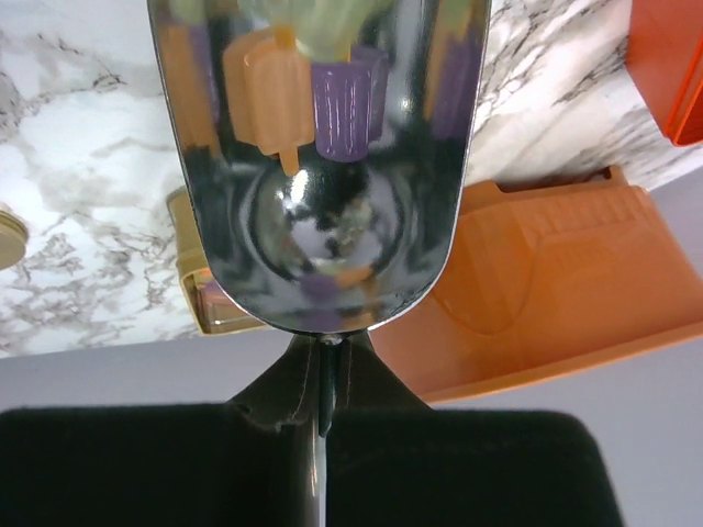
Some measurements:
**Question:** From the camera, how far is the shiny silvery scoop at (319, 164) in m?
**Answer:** around 0.10 meters

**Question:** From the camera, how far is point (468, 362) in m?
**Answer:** around 0.34 meters

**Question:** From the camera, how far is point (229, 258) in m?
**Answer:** around 0.10 meters

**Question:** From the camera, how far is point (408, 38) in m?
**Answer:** around 0.09 meters

